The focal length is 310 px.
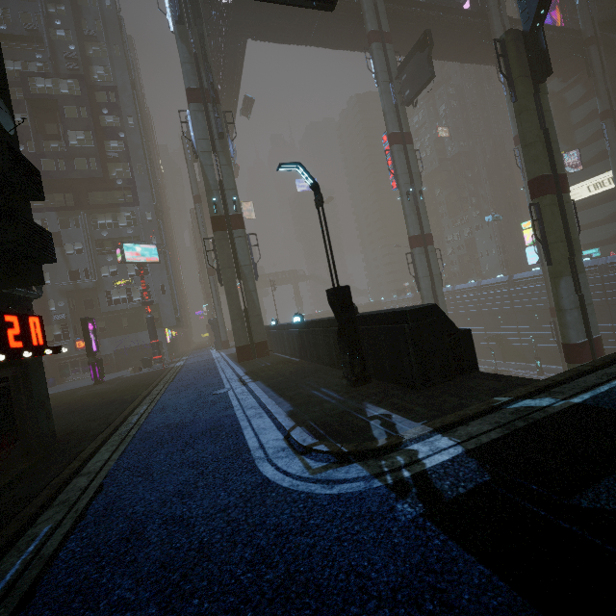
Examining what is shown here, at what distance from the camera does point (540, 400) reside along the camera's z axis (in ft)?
18.4

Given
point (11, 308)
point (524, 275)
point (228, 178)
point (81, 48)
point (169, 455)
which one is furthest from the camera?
point (524, 275)

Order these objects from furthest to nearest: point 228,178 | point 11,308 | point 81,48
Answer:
point 81,48 → point 228,178 → point 11,308

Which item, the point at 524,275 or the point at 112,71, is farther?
the point at 524,275

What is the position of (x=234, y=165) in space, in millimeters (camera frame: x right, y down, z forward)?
(-11490, -22304, 48062)

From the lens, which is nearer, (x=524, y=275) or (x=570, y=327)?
(x=570, y=327)

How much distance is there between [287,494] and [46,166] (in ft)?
145

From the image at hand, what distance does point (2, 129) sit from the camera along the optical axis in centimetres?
593

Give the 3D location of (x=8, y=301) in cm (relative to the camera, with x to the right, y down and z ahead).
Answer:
(-749, -16, 770)

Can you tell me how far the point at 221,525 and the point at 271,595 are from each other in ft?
4.49

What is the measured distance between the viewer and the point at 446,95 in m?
66.2

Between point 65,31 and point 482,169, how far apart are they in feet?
233

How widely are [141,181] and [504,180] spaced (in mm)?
70716

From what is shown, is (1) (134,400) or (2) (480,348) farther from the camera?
(2) (480,348)

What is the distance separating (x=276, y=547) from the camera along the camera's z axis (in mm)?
3305

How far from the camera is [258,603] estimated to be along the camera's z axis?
8.82ft

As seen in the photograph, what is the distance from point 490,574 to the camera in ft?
8.31

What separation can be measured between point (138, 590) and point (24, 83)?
164ft

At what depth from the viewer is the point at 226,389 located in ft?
40.5

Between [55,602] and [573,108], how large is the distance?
232 ft

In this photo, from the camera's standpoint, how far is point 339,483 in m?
4.26

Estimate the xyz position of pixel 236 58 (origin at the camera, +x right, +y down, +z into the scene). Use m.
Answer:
(-7.26, -25.29, 31.19)

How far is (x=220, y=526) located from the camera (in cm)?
385
